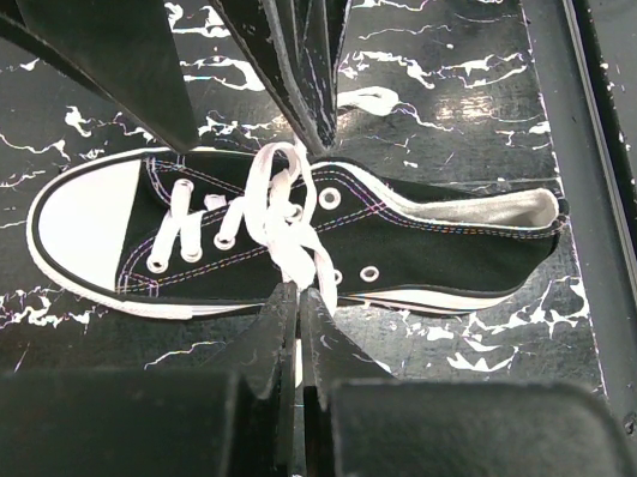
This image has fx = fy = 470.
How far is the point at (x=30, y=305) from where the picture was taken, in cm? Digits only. 24.8
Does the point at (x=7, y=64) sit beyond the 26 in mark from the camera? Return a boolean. false
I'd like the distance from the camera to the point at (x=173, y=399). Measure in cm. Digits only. 4.2
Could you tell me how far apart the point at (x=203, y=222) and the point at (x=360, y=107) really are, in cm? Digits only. 13.1
